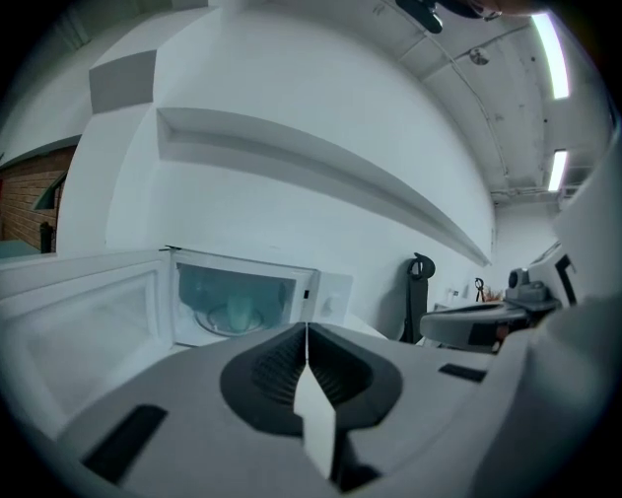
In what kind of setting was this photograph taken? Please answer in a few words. An indoor room with white walls
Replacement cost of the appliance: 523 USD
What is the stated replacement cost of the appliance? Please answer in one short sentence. The stated replacement cost is 523 USD.
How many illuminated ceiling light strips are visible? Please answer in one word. Two
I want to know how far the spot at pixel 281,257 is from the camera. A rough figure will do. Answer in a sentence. Looking through the camera, the spot at pixel 281,257 is about 61 cm away.
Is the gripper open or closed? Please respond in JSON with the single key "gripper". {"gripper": "closed"}
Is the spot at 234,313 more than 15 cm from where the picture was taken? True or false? True.
